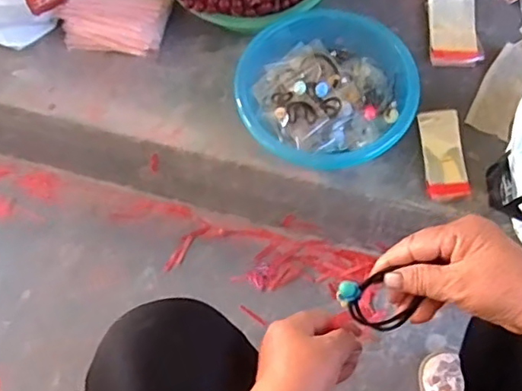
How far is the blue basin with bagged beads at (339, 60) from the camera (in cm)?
75.7
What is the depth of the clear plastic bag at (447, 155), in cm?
76.5
